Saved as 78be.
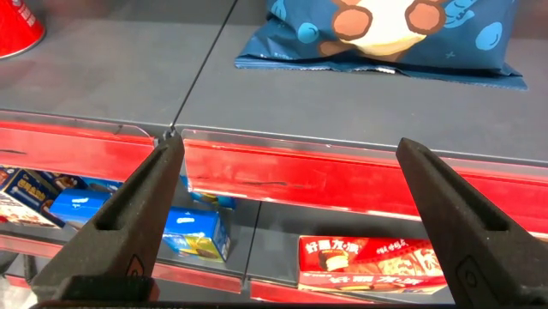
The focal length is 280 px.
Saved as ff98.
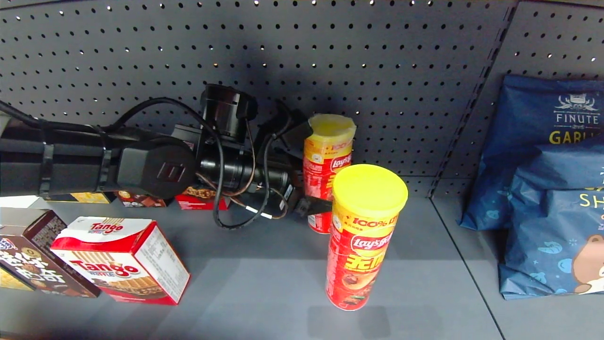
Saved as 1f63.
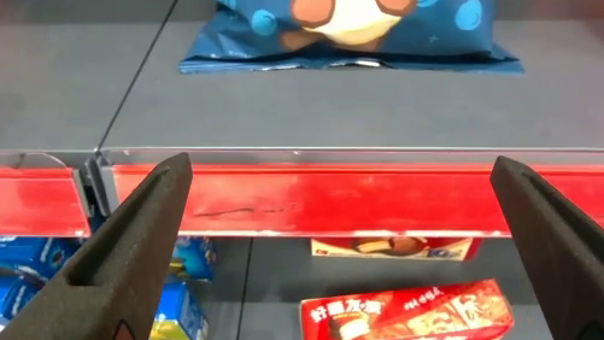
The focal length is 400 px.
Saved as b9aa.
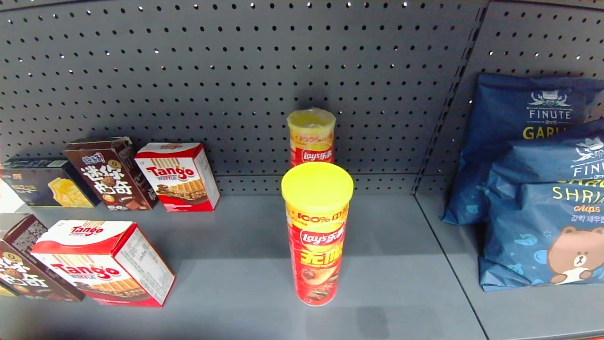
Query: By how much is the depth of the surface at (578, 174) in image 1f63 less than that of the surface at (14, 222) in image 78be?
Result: 401 mm
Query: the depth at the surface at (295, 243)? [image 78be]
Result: 552 mm
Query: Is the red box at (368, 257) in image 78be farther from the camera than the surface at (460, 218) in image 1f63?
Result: Yes
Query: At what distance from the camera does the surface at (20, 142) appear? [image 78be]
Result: 217 mm
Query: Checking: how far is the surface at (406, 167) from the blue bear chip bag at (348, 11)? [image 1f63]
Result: 93 mm
